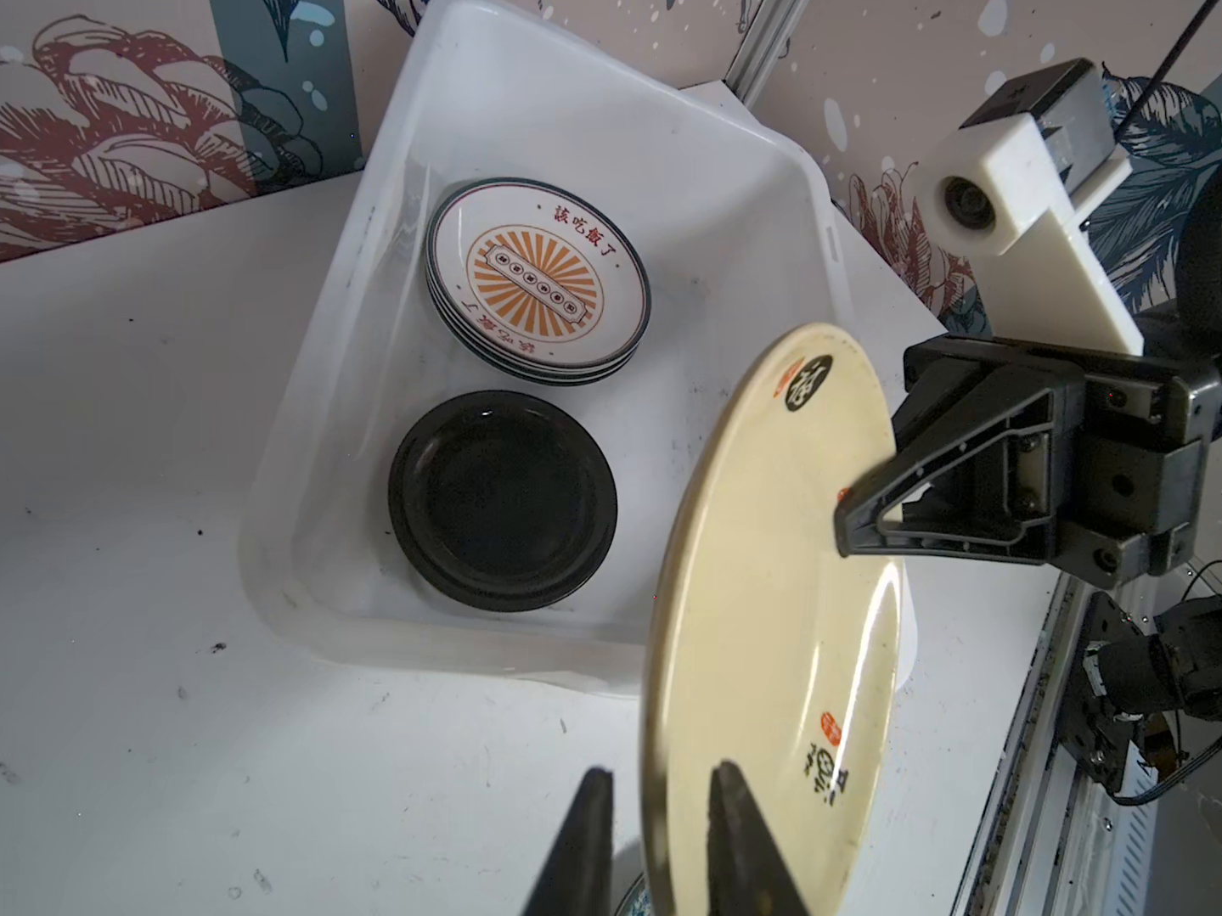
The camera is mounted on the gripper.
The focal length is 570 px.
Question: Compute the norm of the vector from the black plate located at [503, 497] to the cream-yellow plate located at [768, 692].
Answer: 270 mm

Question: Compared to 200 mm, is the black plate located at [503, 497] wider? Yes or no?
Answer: no

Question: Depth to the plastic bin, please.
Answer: 442 mm

